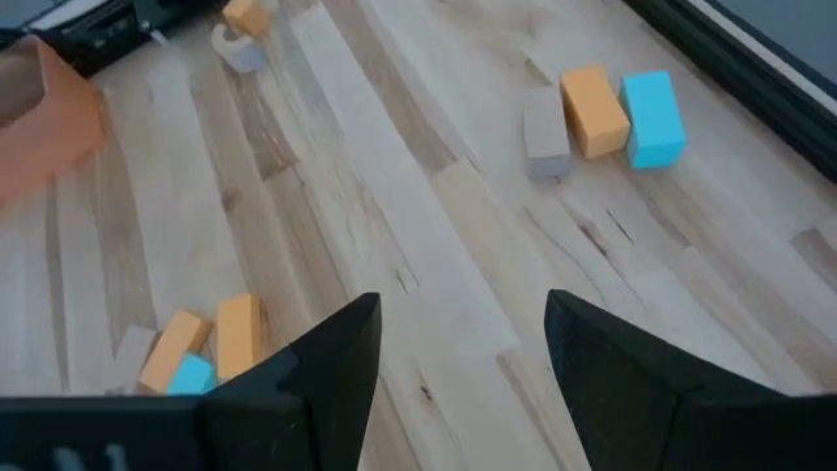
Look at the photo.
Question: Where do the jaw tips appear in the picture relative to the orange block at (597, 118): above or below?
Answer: below

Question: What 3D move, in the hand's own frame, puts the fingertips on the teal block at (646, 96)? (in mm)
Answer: right: 147 mm, up: 46 mm and forward: 218 mm

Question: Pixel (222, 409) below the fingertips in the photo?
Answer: yes

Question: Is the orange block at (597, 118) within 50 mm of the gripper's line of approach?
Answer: no

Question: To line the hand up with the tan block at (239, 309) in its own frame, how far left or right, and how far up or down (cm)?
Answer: left: 15.4 cm and down: 11.2 cm

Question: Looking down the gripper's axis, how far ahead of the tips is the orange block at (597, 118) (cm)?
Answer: ~21.4 cm

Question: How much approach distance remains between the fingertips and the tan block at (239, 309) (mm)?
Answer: ~194 mm

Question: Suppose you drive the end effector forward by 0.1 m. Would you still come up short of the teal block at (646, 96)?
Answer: yes

